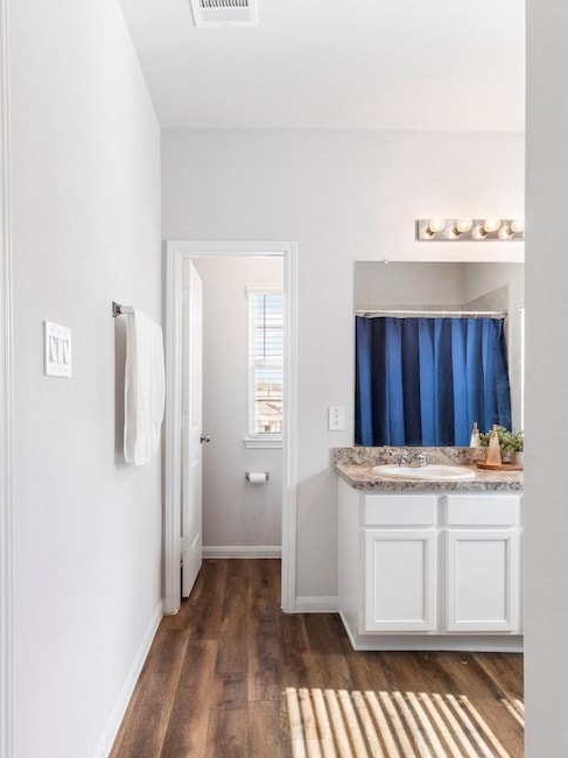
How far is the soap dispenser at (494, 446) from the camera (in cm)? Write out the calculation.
Edges: (494, 425), (494, 468)
Physical size ≈ 23.7 cm
Apparent size = 468 - 425 = 43 px
Focal length ≈ 600 px
Depth = focal length · physical size / apparent size = 600 · 23.7 / 43 = 330.7 cm
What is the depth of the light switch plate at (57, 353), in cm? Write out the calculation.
Edges: (57, 324), (56, 378)
Physical size ≈ 13.7 cm
Apparent size = √((57 - 56)² + (378 - 324)²) = 54 px
Depth = focal length · physical size / apparent size = 600 · 13.7 / 54 = 152.2 cm
